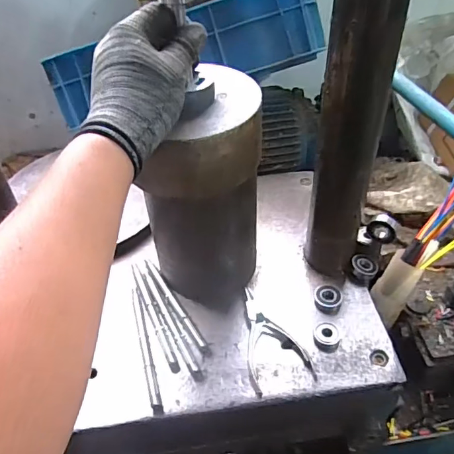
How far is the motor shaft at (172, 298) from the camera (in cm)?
58.5
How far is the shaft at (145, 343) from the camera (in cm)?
54.4
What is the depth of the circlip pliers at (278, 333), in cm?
54.2
